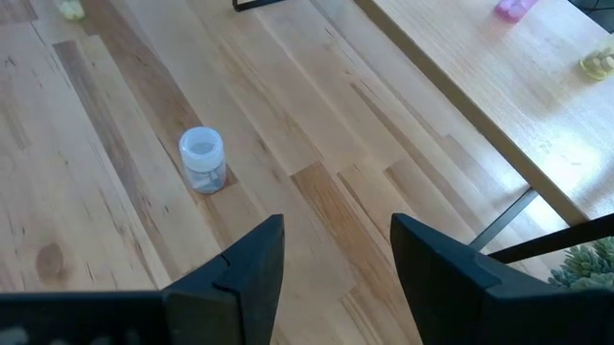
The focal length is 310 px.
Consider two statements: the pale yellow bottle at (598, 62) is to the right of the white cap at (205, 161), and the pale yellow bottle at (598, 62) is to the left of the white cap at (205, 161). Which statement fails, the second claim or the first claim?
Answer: the second claim
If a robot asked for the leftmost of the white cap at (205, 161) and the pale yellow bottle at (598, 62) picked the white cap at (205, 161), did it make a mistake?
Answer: no
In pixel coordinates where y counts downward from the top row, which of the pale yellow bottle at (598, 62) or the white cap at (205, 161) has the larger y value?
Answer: the white cap
